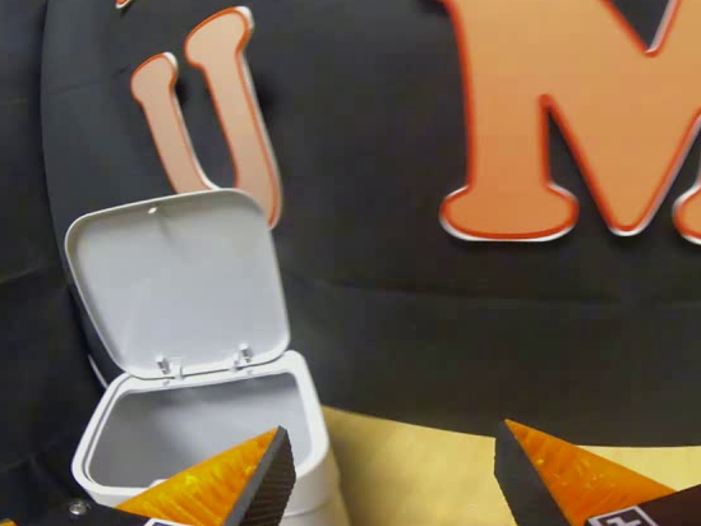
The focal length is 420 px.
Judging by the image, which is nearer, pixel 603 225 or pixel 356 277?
pixel 603 225

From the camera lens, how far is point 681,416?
44.4cm

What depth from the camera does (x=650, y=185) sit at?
0.344 meters

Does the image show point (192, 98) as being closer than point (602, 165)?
No

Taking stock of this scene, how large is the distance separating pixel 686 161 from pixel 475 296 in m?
0.321

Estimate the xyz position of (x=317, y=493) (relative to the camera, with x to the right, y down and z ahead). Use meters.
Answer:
(-0.030, 0.209, 0.279)

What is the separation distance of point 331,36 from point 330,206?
250mm

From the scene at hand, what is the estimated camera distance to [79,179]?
24.73 inches

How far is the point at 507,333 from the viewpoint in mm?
511

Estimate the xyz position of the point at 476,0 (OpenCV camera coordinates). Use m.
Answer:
(0.127, -0.312, 0.330)

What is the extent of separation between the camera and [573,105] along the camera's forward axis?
348 millimetres

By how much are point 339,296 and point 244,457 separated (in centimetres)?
45.8

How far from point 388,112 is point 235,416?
1.501 ft

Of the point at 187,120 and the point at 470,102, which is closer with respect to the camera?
the point at 470,102

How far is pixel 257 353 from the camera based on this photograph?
462 mm

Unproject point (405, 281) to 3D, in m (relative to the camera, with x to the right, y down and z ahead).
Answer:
(0.072, 0.028, 0.535)

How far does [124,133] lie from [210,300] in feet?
1.381

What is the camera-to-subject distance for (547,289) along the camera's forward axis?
45.8 centimetres

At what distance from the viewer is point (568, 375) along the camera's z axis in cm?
49.6

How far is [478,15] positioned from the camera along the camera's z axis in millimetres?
339

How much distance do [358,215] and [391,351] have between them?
23.5 centimetres
